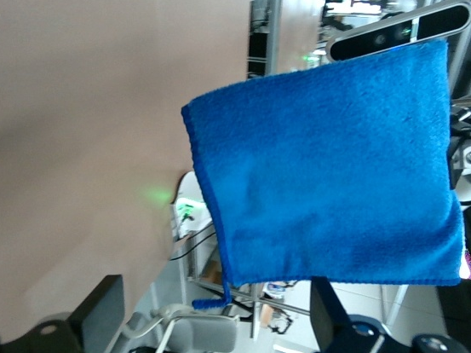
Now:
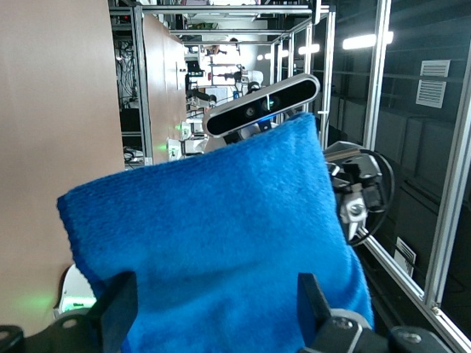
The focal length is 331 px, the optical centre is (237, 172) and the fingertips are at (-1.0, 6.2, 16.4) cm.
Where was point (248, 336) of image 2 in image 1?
[327, 250]
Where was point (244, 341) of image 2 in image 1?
[323, 254]
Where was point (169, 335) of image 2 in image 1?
[258, 234]
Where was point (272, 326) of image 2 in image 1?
[351, 248]
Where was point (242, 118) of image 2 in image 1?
[370, 45]
